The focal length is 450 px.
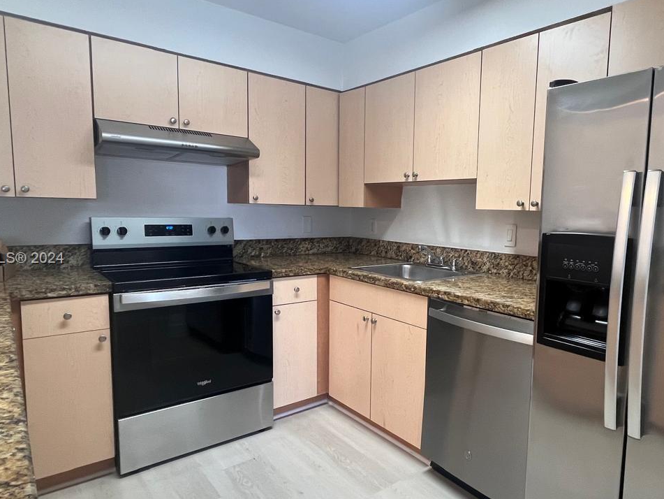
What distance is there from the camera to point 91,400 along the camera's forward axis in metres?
2.21

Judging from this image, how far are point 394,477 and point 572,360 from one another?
1177 millimetres

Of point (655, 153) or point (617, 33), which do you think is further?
point (617, 33)

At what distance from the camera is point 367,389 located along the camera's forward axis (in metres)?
2.51

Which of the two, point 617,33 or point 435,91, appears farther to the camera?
point 435,91

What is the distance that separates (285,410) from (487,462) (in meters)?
1.36

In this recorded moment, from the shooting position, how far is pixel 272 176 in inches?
114

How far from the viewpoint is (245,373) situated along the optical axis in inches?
100

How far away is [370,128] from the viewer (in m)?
2.87

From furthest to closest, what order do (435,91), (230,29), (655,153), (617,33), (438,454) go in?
1. (230,29)
2. (435,91)
3. (438,454)
4. (617,33)
5. (655,153)

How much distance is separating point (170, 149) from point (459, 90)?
4.90 feet

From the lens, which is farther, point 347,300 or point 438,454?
point 347,300

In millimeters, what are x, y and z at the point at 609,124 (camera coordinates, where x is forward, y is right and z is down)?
(1235, 826, -372)

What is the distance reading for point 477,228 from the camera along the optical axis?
8.26 ft

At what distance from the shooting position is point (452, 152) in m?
2.30

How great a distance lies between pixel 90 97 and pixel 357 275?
1568 mm

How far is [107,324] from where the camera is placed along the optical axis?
220 centimetres

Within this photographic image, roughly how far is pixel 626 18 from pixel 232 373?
95.2 inches

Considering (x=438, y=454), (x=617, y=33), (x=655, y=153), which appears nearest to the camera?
(x=655, y=153)

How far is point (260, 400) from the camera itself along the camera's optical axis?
2596 millimetres

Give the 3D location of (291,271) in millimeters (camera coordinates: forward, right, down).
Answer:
(2663, -207, 130)

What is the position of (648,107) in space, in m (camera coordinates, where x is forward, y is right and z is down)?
(1.14, 0.88, -0.39)

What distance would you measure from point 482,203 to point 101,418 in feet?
6.66
